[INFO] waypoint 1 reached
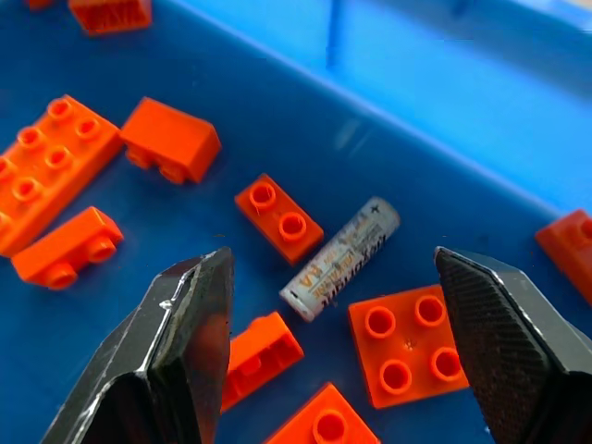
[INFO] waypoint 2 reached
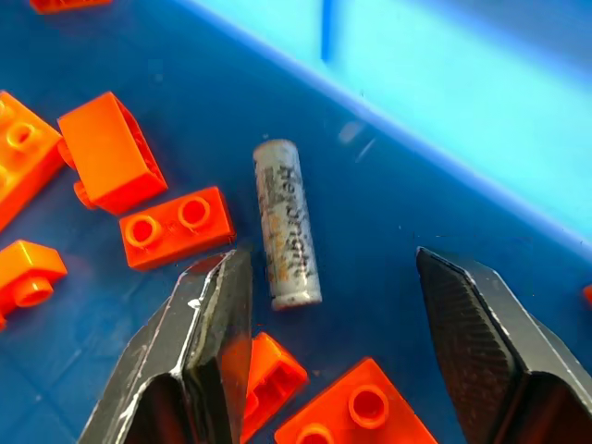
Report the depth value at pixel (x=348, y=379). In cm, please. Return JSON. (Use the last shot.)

{"answer_cm": 9.2}

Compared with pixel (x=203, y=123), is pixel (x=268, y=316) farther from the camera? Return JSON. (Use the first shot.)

{"answer": false}

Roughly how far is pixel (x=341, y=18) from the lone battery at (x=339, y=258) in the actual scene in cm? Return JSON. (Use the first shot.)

{"answer_cm": 8.9}

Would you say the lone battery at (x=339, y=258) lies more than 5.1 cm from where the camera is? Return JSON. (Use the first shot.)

{"answer": true}

